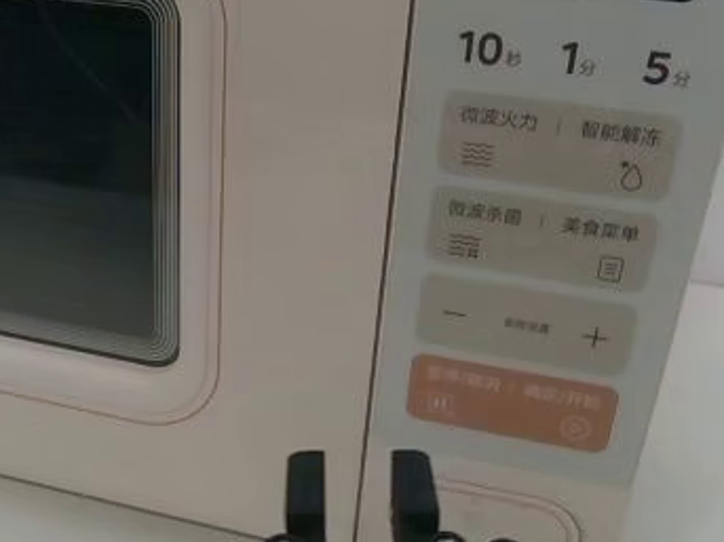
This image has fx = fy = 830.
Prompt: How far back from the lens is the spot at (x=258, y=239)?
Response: 0.242 m.

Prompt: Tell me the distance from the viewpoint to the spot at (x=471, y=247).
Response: 0.229 m.

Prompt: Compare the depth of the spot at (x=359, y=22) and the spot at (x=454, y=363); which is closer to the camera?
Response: The spot at (x=359, y=22).

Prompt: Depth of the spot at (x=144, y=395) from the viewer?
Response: 0.276 m.

